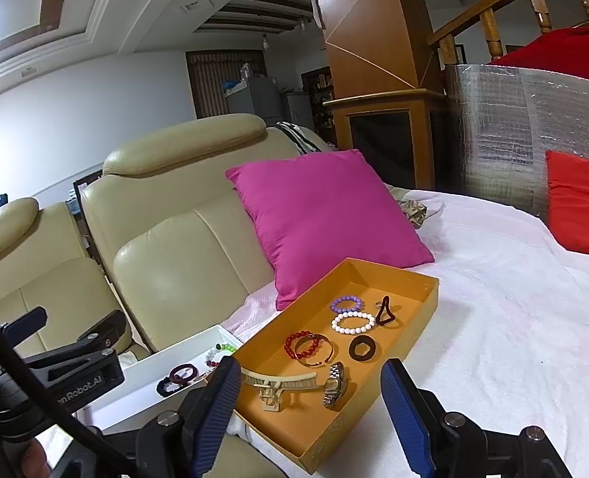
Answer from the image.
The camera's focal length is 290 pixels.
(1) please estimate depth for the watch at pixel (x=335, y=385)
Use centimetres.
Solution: 35.9 cm
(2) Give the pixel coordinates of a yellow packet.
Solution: can't see any yellow packet
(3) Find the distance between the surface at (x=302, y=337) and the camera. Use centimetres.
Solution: 47.6 cm
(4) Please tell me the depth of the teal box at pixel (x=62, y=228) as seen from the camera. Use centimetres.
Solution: teal box not found
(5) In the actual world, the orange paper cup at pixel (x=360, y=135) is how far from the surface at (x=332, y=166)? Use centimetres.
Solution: not in the image
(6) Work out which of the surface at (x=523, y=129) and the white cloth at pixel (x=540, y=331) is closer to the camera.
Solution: the white cloth at pixel (x=540, y=331)
